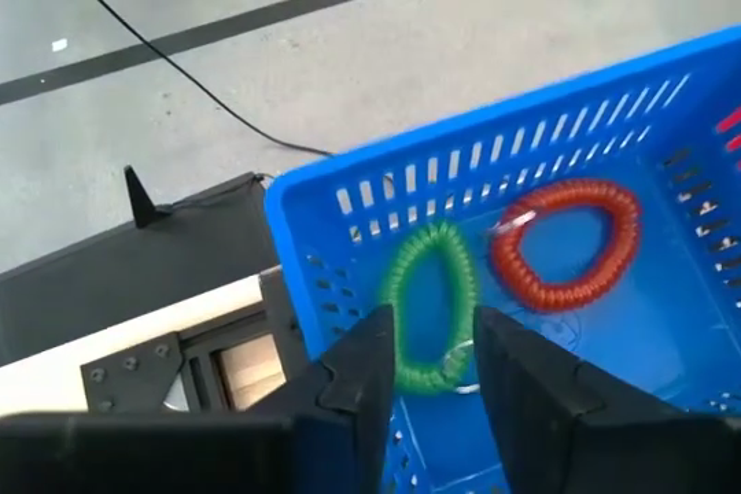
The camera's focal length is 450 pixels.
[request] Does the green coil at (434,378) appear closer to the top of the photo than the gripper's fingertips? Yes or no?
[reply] No.
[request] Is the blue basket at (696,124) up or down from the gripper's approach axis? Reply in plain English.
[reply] In gripper coordinates, the vertical direction toward the blue basket at (696,124) is up.
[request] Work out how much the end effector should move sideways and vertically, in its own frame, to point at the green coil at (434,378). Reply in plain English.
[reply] Aligning the claw with the green coil at (434,378) in the gripper frame takes 0.003 m to the right and 0.036 m down.
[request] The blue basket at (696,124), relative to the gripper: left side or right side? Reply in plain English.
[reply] Relative to the end effector, the blue basket at (696,124) falls on the right.
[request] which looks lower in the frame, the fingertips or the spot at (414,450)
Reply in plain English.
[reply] In the frame, the spot at (414,450) appears lower than the fingertips.
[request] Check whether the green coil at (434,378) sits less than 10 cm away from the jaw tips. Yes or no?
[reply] yes
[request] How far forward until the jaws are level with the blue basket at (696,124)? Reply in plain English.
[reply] In the pointing direction, the distance still to close between the jaws and the blue basket at (696,124) is 0.063 m.
